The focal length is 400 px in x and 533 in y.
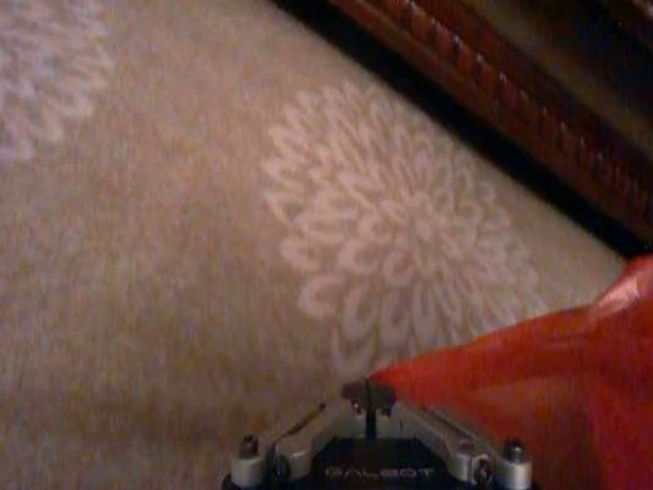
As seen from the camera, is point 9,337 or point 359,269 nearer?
point 9,337

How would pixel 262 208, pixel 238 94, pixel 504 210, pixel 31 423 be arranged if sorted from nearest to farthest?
pixel 31 423 → pixel 262 208 → pixel 238 94 → pixel 504 210

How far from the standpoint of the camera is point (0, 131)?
0.345 meters

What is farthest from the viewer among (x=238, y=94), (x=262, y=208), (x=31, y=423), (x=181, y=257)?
(x=238, y=94)

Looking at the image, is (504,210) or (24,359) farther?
(504,210)

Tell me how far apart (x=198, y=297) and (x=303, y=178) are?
17.9 centimetres

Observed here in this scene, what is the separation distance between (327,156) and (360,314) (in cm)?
17.5

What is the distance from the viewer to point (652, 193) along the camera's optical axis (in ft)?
2.059

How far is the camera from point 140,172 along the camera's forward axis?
1.262 ft

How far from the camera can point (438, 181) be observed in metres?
0.611

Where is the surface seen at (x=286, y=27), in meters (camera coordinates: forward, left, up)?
(0.611, 0.060, 0.248)

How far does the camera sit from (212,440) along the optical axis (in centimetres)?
29.9

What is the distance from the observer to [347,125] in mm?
565

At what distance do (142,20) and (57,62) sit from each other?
0.115 metres

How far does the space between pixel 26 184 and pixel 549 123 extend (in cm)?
64.6

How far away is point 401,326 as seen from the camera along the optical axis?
0.435m

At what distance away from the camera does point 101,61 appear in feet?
1.405

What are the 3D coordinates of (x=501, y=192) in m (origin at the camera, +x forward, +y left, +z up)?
(0.689, -0.313, 0.070)

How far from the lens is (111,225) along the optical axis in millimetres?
347

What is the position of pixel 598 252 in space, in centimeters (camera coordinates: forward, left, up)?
(75.2, -54.1, -1.1)

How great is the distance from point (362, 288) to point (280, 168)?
0.144 meters

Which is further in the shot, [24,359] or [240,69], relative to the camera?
[240,69]

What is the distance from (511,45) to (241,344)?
48.2 centimetres
